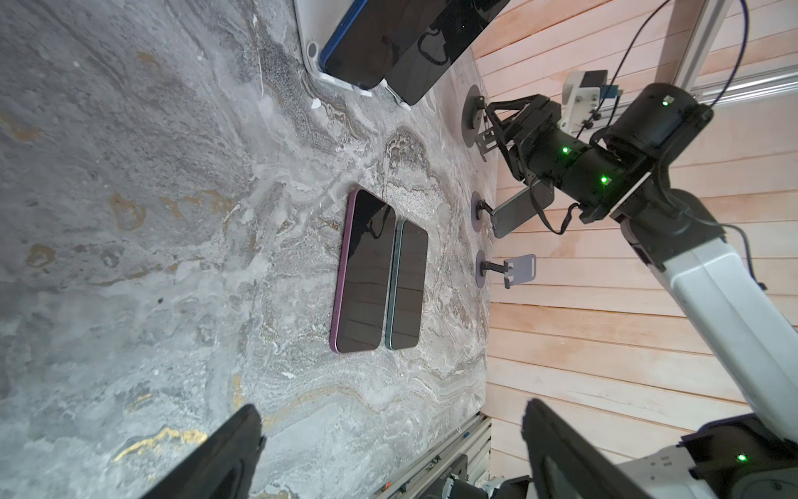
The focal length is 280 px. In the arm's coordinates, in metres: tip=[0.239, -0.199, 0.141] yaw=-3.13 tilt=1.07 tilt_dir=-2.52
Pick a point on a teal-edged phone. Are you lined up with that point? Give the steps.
Teal-edged phone: pixel (411, 241)
Going straight down, the gripper lands at: (203, 358)
Error right in the picture: about 0.228 m
Error up in the picture: about 0.085 m
Picture right, in the arm's axes = (cos(yaw), sin(yaw)) = (cos(-3.13), sin(-3.13)) = (-1.000, -0.012)
Picture up, in the arm's axes = (-sin(yaw), cos(yaw)) = (0.012, -1.000)
Move = error right * picture right + error up * picture up = 0.228 * (-1.000, -0.012) + 0.085 * (0.012, -1.000) = (-0.227, -0.088) m
New position = tip + move = (0.239, -0.199) + (-0.227, -0.088) = (0.012, -0.287) m
Distance to move = sqrt((-0.227)^2 + (-0.088)^2) = 0.243 m
Lined up (within 0.02 m)? 0.243 >= 0.02, so no
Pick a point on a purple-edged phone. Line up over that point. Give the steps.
Purple-edged phone: pixel (367, 248)
Going straight down, the gripper lands at: (203, 358)
Error right in the picture: about 0.140 m
Error up in the picture: about 0.071 m
Picture right, in the arm's axes = (cos(yaw), sin(yaw)) = (cos(-3.13), sin(-3.13)) = (-1.000, -0.012)
Picture up, in the arm's axes = (-sin(yaw), cos(yaw)) = (0.012, -1.000)
Move = error right * picture right + error up * picture up = 0.140 * (-1.000, -0.012) + 0.071 * (0.012, -1.000) = (-0.139, -0.073) m
New position = tip + move = (0.239, -0.199) + (-0.139, -0.073) = (0.100, -0.272) m
Distance to move = sqrt((-0.139)^2 + (-0.073)^2) = 0.157 m
Already lined up (within 0.02 m)? 0.157 >= 0.02, so no
